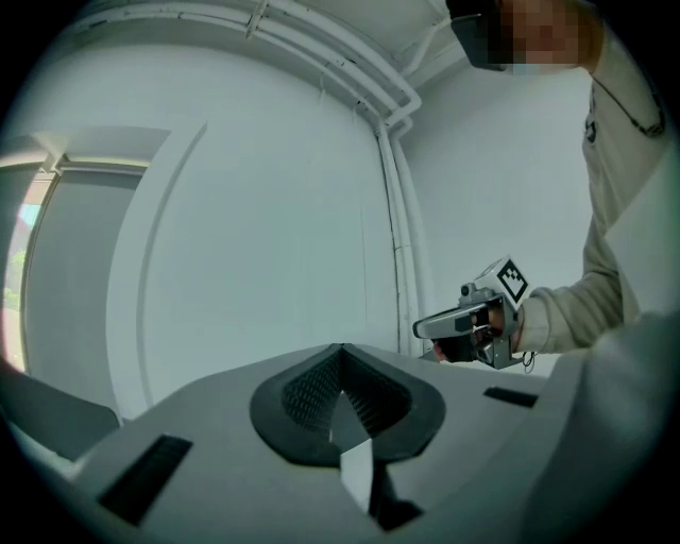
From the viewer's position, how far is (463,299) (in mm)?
252

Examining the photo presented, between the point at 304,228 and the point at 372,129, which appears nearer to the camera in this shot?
the point at 304,228

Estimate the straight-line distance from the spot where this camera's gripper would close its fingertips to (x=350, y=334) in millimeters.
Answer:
479

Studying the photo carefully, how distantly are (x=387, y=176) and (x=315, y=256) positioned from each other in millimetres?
818

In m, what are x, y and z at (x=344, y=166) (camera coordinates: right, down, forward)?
(0.026, -0.512, 0.720)

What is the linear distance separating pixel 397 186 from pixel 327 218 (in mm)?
642

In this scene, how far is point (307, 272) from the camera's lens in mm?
500

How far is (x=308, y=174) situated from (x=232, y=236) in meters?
0.381

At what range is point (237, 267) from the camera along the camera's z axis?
0.377 m

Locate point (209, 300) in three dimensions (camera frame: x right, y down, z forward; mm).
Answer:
(-311, 74, 322)

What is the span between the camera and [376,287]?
26.96 inches

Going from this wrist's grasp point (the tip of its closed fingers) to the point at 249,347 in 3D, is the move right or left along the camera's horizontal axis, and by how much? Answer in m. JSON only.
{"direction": "left", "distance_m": 0.238}

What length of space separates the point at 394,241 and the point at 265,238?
663mm

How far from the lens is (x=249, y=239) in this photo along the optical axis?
0.407 m

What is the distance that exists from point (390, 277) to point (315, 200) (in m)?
0.489

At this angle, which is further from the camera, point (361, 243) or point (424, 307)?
point (424, 307)

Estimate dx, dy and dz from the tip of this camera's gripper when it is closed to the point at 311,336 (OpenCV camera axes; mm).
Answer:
(-92, 151, 355)

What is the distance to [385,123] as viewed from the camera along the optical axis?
3.517 feet

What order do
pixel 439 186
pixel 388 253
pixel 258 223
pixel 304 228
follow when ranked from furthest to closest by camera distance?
pixel 439 186 → pixel 388 253 → pixel 304 228 → pixel 258 223

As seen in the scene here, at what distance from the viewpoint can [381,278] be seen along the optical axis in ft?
2.353

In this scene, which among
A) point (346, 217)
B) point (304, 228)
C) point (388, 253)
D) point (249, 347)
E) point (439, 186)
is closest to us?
point (249, 347)

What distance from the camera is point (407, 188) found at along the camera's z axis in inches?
39.89

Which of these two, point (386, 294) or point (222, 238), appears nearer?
point (222, 238)

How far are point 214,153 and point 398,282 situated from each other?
92.8 cm

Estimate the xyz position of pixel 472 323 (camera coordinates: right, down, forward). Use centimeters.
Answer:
(19.7, 8.1, 19.3)

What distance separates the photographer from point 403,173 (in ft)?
3.407

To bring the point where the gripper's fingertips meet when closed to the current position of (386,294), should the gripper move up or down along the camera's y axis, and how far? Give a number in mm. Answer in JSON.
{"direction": "down", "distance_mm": 64}
